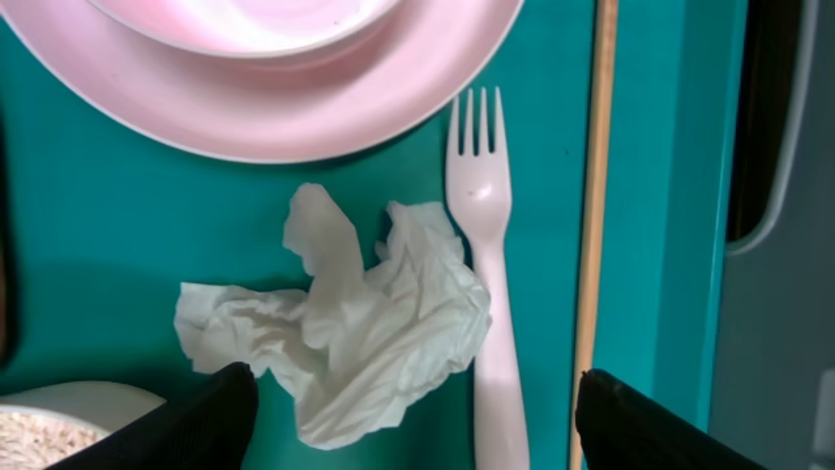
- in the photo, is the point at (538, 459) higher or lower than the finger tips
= lower
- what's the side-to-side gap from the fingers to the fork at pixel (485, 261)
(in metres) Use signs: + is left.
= -0.026
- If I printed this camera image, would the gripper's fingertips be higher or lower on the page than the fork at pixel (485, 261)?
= lower
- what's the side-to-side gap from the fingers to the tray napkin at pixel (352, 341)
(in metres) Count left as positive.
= +0.019
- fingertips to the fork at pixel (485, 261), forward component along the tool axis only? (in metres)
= 0.070
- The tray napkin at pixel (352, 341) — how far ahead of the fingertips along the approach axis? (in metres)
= 0.031
